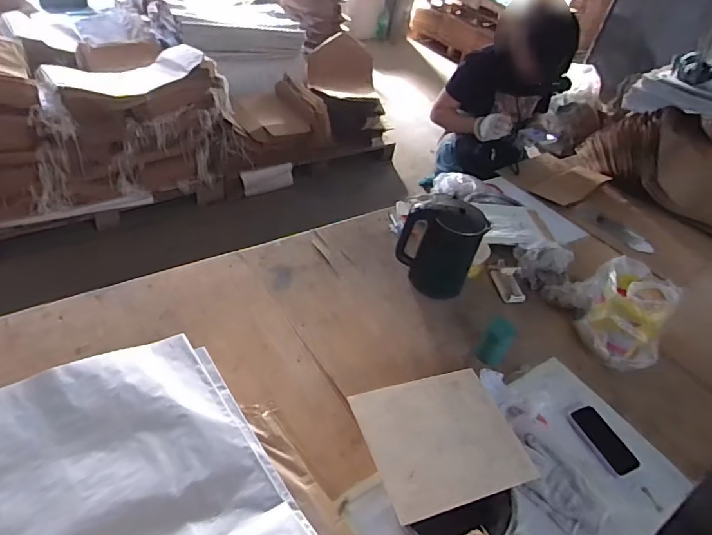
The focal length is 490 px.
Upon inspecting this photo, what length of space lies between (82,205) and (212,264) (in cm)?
132.1

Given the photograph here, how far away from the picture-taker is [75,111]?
1.993 meters

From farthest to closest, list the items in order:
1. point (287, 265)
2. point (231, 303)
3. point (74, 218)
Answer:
point (74, 218)
point (287, 265)
point (231, 303)

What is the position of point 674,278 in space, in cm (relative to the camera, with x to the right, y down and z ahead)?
(105.7, 3.5, 163.8)

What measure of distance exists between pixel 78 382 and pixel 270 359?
365 mm

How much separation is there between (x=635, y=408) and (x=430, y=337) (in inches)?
21.51

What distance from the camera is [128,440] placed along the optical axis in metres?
0.796

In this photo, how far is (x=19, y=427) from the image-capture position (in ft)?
2.530

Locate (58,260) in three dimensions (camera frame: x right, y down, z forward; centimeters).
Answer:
(-135.3, -3.1, 224.2)

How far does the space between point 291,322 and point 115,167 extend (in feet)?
4.987

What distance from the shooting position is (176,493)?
76.0 cm

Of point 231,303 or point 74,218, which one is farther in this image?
point 74,218

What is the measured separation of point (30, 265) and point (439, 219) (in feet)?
6.239

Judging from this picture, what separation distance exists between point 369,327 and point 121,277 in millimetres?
1743

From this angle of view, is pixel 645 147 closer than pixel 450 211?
No

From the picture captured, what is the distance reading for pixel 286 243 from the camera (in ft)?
4.447

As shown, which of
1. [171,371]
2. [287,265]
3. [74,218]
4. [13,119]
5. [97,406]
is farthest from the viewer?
[74,218]

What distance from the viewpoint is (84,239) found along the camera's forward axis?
7.492 ft

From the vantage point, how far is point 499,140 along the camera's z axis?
190.4 centimetres

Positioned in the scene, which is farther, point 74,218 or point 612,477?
point 74,218

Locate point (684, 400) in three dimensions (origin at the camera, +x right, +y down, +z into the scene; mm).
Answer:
(770, 312, 1156)

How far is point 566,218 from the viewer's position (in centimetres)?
160.9

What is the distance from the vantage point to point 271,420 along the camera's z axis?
954 mm
